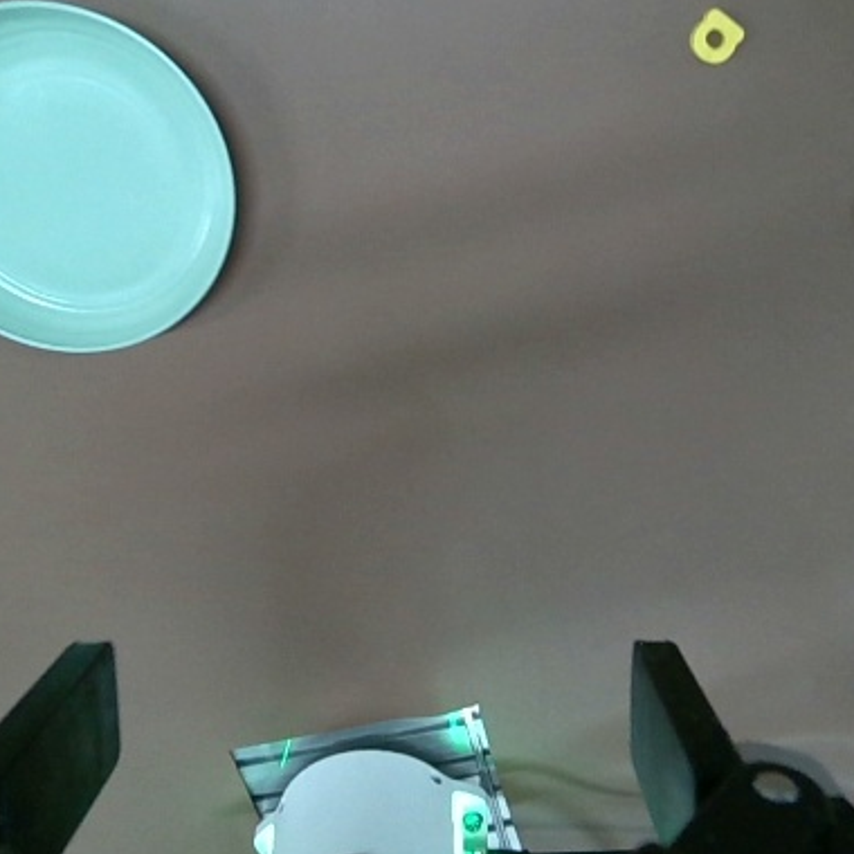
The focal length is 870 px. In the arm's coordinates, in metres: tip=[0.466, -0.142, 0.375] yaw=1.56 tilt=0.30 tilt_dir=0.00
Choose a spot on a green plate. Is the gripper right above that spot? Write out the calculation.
Green plate: at (57, 185)
Going straight down, the gripper lands at: (410, 191)
Gap right in the picture: about -0.206 m
Gap up in the picture: about 0.010 m
Picture right, in the arm's axes = (cos(yaw), sin(yaw)) = (cos(1.56), sin(1.56)) = (0.011, 1.000)
Picture up, in the arm's axes = (-sin(yaw), cos(yaw)) = (-1.000, 0.011)
Move = gap right * picture right + gap up * picture up = -0.206 * (0.011, 1.000) + 0.010 * (-1.000, 0.011) = (-0.012, -0.206) m
Goal = tip + move = (0.466, -0.142) + (-0.012, -0.206) = (0.454, -0.348) m
Distance to move = sqrt((-0.012)^2 + (-0.206)^2) = 0.206 m
Lined up (within 0.02 m)? 0.206 >= 0.02, so no
